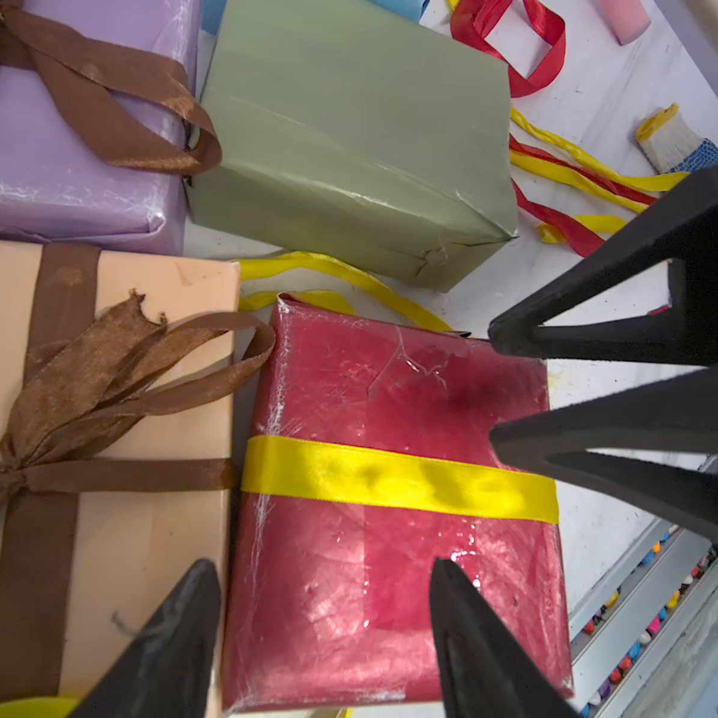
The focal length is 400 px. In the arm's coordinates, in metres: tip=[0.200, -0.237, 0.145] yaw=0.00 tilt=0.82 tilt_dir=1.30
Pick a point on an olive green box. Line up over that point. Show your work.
Olive green box: at (359, 110)
Spot straight below the gripper: (292, 552)
Error right in the image ≈ 0.030 m
Error up in the image ≈ 0.197 m
Image right, in the arm's axes = (cos(yaw), sin(yaw)) = (cos(0.00), sin(0.00)) = (1.000, 0.000)
Image up, in the arm's axes = (-sin(yaw), cos(yaw)) = (0.000, 1.000)
Move = error right · image right + error up · image up = 0.030 · (1.000, 0.000) + 0.197 · (0.000, 1.000) = (0.030, 0.197) m
New position = tip + move = (0.200, -0.237) + (0.030, 0.197) = (0.230, -0.040) m
Distance to move = √(0.030² + 0.197²) = 0.199 m
Lined up to begin with (within 0.02 m)? 0.199 ≥ 0.02, so no
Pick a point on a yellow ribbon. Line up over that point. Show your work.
Yellow ribbon: at (291, 467)
Spot straight below the gripper: (292, 552)
Error right in the image ≈ -0.002 m
Error up in the image ≈ 0.027 m
Image right, in the arm's axes = (cos(yaw), sin(yaw)) = (cos(0.00), sin(0.00)) = (1.000, 0.000)
Image up, in the arm's axes = (-sin(yaw), cos(yaw)) = (0.000, 1.000)
Move = error right · image right + error up · image up = -0.002 · (1.000, 0.000) + 0.027 · (0.000, 1.000) = (-0.002, 0.027) m
New position = tip + move = (0.200, -0.237) + (-0.002, 0.027) = (0.198, -0.210) m
Distance to move = √((-0.002)² + 0.027²) = 0.027 m
Lined up to begin with (within 0.02 m)? 0.027 ≥ 0.02, so no
